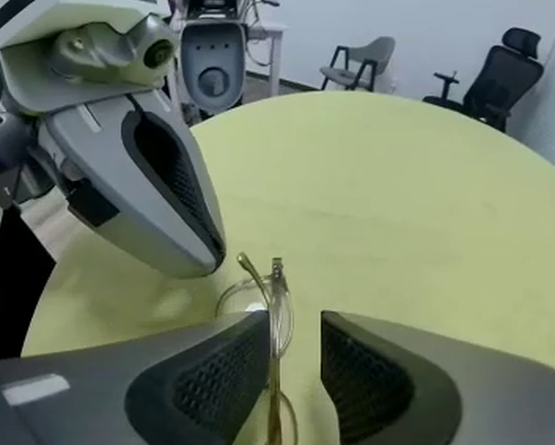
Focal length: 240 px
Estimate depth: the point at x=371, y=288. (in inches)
7.3

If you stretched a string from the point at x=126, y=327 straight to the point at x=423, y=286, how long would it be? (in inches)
9.4

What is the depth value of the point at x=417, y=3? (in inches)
51.5

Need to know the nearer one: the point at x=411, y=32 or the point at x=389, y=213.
point at x=389, y=213

